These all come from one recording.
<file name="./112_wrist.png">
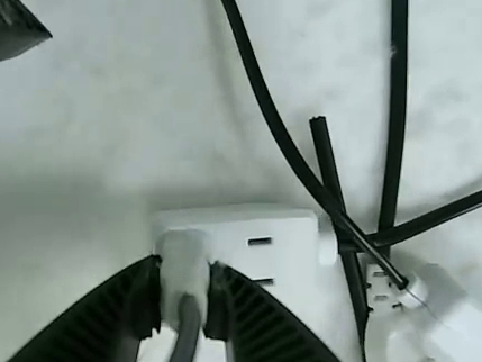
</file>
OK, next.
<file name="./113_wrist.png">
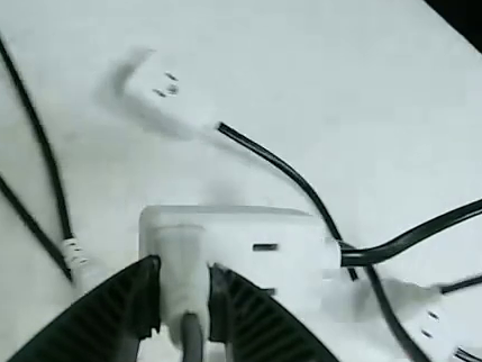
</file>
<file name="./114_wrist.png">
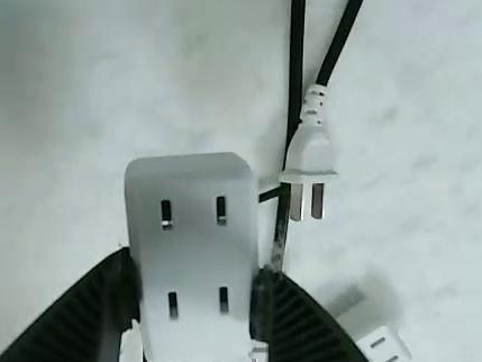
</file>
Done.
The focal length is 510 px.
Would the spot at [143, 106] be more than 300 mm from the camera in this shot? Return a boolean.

false

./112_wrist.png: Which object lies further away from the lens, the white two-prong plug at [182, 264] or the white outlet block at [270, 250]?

the white outlet block

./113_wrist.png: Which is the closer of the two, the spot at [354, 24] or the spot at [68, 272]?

the spot at [68, 272]

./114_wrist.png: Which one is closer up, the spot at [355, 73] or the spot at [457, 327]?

the spot at [355, 73]

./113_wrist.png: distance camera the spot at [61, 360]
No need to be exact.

about 92 mm

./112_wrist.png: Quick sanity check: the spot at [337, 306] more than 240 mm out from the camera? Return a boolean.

false

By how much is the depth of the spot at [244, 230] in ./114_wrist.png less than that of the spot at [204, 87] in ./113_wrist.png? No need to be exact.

202 mm

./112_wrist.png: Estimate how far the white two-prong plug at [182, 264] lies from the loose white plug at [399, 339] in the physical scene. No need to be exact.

about 86 mm

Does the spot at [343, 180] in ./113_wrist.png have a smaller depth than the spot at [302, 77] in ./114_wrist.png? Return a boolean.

false

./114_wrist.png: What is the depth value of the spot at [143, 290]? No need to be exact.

about 126 mm

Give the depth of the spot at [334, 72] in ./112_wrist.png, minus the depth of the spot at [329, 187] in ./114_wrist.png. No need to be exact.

-57 mm

